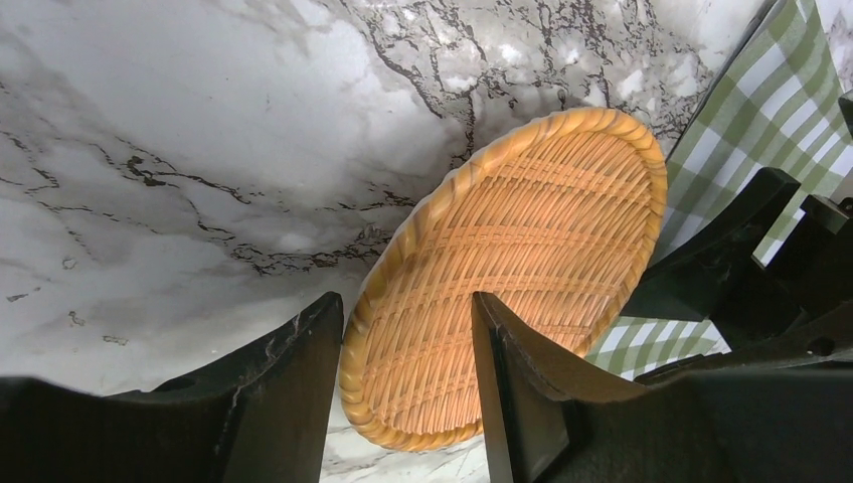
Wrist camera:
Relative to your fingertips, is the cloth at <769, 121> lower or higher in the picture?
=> Higher
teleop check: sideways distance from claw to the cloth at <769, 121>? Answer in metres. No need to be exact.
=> 0.23 metres to the right
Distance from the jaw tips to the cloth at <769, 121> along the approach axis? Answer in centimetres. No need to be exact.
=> Approximately 16 centimetres
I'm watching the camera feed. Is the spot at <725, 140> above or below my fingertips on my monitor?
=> Above
